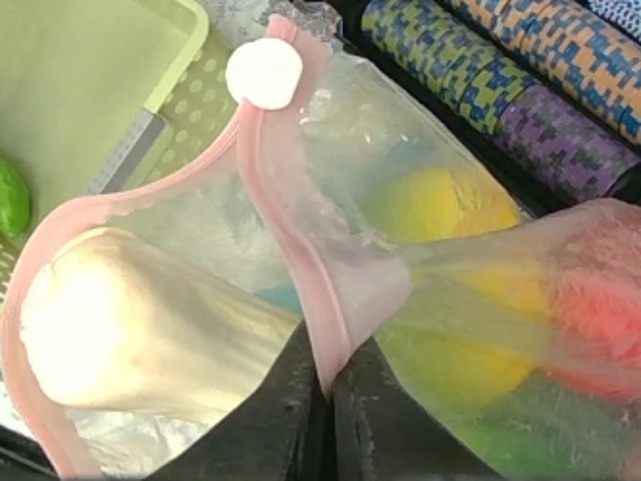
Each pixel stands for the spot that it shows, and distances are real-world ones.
- Report the point-to-point distance between the spot at pixel [326, 14] and the spot at pixel [401, 133]. No need to be exact.
- 29cm
- Which is more close to camera, the spot at pixel [593, 158] or the spot at pixel [401, 133]?
- the spot at pixel [401, 133]
- What is the distance between the camera and the spot at pixel [378, 22]? No need to be exact.
- 46cm
- What distance separates the spot at pixel [538, 124] from the camera? No need to be exact.
- 41cm
- Of the spot at pixel [110, 68] and the spot at pixel [362, 33], is the latter farther from the camera? (yes/no)
- no
- The spot at pixel [326, 14] — depth? No need to be exact.
- 48cm
- How far is it from the spot at pixel [110, 68] over to the spot at pixel [538, 124]? No need to be exact.
- 32cm
- Give the 3D distance separating the spot at pixel [362, 33] and the spot at pixel [593, 158]. No need to be exact.
- 16cm
